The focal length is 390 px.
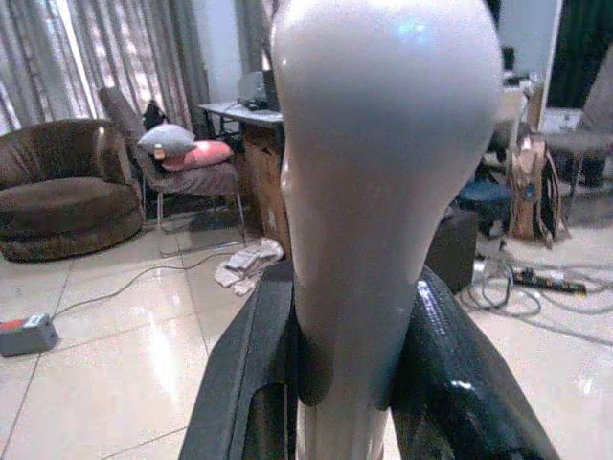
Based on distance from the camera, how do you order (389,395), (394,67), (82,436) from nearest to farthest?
(394,67), (389,395), (82,436)

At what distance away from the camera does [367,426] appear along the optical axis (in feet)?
0.267

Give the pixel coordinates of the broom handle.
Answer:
(382, 192)

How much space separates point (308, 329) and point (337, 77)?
0.040 meters

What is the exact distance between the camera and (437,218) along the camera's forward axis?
6.4cm

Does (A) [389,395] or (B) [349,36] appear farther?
(A) [389,395]

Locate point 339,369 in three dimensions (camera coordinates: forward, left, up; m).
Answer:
(0.068, -0.005, -0.024)

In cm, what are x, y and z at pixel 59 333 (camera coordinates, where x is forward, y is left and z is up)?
(140.9, 90.1, -37.3)

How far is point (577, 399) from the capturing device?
3.075 feet

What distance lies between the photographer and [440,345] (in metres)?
0.065

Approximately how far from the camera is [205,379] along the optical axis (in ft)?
0.212

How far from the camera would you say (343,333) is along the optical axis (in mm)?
62

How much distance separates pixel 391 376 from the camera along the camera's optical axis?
0.072 m

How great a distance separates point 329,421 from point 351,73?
66 millimetres

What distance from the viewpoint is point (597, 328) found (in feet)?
3.789

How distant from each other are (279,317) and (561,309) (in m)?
1.461

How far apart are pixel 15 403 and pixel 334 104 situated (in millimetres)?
1434

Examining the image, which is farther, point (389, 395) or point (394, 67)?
point (389, 395)

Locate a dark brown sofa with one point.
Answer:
(67, 197)
